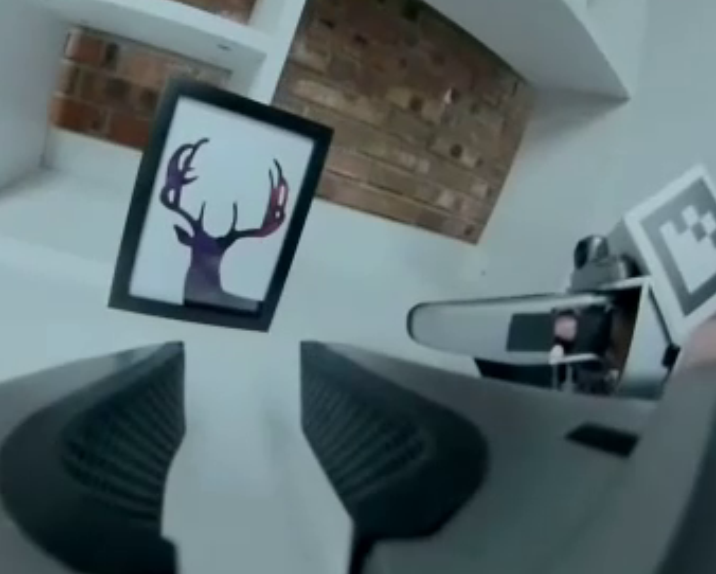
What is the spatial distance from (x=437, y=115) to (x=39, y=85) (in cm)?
77.3

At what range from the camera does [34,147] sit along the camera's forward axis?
256mm

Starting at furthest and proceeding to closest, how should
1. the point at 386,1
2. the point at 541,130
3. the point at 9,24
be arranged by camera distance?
the point at 541,130 → the point at 386,1 → the point at 9,24

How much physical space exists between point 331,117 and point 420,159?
256mm

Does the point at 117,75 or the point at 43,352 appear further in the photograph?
the point at 117,75

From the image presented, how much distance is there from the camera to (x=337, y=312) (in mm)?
418

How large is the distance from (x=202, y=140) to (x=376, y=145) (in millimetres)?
512

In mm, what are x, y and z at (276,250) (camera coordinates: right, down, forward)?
(-72, -31, 282)

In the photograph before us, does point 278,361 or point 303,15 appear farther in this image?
point 303,15

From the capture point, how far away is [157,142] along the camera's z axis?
18.9 cm

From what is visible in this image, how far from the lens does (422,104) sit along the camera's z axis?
2.156 feet

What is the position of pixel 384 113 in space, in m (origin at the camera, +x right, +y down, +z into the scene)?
(0.073, -0.354, 0.623)

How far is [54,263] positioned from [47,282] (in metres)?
0.027

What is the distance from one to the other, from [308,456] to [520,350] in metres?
0.149

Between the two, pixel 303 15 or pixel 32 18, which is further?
pixel 303 15

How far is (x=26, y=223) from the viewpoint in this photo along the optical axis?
20.8cm

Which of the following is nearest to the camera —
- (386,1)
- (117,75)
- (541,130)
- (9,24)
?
(9,24)

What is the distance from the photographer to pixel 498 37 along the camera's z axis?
518 mm

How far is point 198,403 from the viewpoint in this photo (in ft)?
0.686

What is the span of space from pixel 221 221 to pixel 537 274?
71.4cm

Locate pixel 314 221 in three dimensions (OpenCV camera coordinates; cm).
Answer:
(-7.6, -11.8, 57.9)

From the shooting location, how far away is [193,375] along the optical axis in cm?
22.5

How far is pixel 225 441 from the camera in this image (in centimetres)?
19.9
